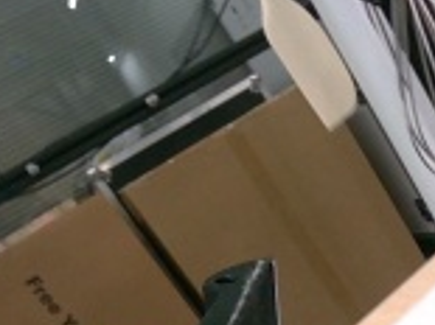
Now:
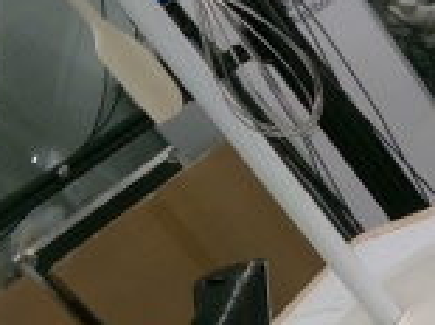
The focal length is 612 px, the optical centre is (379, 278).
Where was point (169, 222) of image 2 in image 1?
[246, 157]
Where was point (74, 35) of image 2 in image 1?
out of view
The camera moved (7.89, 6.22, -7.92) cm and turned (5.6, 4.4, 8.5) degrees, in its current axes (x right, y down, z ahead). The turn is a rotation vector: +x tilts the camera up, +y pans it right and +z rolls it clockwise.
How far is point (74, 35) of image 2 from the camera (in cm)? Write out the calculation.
Match in image 1: out of view, so can't triangulate
Depth by eye ~ 264.6 cm
